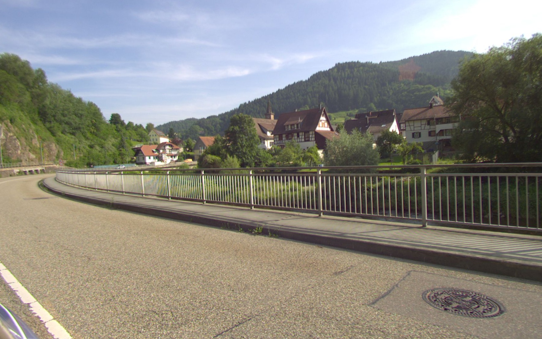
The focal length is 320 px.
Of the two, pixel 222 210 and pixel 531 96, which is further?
pixel 531 96

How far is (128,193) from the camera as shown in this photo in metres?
15.4

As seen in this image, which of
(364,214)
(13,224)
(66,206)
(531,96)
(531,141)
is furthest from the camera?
(531,141)

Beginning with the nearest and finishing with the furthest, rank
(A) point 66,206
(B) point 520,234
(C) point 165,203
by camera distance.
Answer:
(B) point 520,234
(C) point 165,203
(A) point 66,206

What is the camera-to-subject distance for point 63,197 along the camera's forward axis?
1856 centimetres

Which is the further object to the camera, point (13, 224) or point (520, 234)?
point (13, 224)

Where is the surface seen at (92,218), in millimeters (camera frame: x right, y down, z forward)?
(-5681, 1498, 10159)

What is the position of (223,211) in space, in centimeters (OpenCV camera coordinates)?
(-135, 118, 913)

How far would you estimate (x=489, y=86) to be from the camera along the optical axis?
35083mm

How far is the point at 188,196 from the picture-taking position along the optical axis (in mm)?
11617

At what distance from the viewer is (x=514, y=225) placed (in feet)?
17.5

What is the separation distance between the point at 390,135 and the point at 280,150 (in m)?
23.5

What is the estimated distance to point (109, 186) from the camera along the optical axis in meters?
17.5

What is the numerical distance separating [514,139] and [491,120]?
357 cm

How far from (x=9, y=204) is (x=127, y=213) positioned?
8.55 meters

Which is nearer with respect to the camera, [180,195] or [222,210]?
[222,210]

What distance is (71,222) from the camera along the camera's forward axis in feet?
30.7

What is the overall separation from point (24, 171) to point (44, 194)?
71.3 metres

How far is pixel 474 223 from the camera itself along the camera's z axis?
225 inches

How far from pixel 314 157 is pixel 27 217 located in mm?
50226

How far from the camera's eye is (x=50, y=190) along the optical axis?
2398 centimetres

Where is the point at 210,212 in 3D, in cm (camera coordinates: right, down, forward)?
(-175, 120, 925)

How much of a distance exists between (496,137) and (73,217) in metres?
40.1
